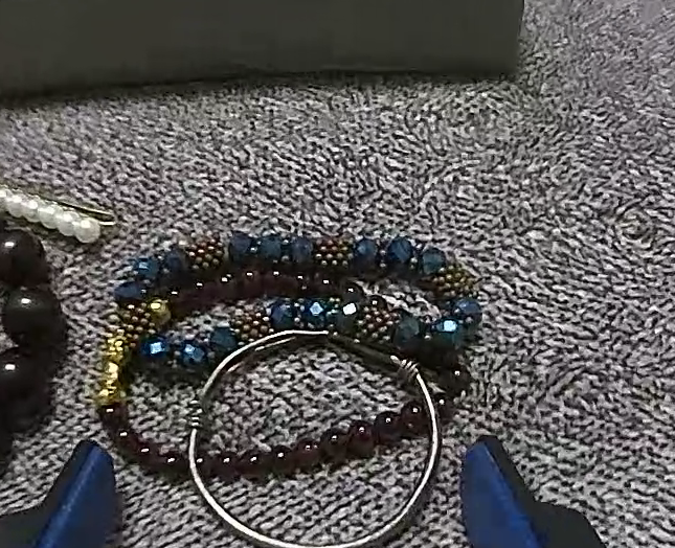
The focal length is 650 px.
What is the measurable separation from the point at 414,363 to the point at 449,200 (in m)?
0.041

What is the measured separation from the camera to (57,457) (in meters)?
0.126

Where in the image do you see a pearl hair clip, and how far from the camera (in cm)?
(24, 204), 14.4 cm

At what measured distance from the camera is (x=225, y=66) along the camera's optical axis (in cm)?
16.9

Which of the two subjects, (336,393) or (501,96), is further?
(501,96)

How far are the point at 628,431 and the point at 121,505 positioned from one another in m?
0.105

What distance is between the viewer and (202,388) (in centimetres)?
13.0

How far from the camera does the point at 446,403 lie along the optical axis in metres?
0.126

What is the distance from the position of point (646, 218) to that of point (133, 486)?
0.427ft

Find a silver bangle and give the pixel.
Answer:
(322, 528)

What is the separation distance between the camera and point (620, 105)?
0.521ft

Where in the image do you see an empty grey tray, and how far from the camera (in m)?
[134,26], 0.159 m

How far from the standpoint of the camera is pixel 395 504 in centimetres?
11.9

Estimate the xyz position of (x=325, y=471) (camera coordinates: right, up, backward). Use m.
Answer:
(-0.002, -0.039, -0.124)

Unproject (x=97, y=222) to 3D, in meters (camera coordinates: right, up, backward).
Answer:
(-0.055, 0.012, -0.142)

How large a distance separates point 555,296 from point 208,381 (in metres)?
0.076

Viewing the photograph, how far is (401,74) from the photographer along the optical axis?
0.170m

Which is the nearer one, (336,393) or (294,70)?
(336,393)

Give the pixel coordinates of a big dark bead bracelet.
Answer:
(19, 319)

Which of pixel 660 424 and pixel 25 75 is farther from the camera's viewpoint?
pixel 25 75

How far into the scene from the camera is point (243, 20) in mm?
159
